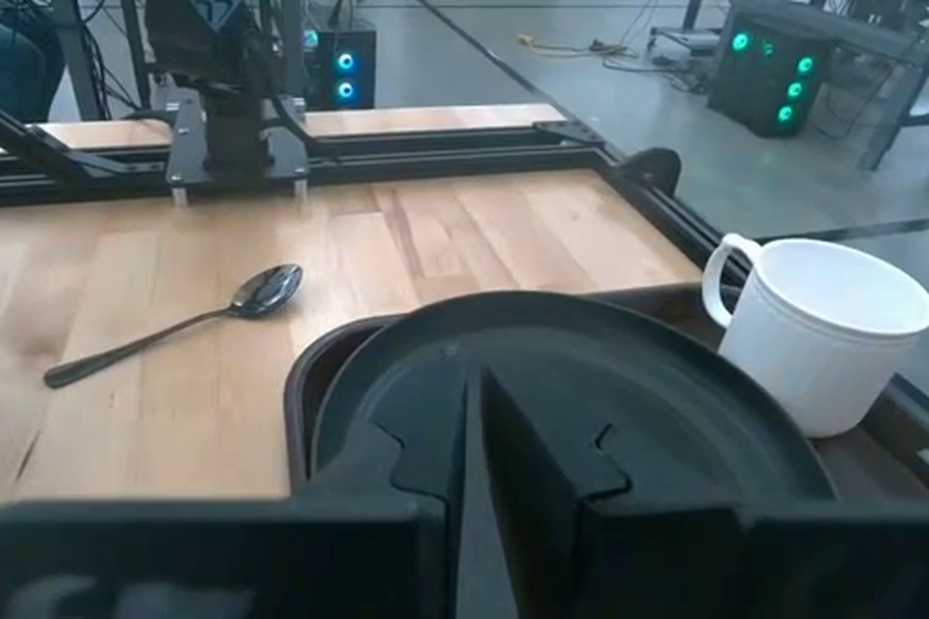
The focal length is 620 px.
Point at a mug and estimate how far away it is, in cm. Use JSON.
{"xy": [826, 325], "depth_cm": 30.6}
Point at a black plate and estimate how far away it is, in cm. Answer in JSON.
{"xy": [675, 395], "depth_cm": 36.3}
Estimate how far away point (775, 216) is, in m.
2.578
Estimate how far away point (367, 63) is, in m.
2.653
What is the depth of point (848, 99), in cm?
333.7
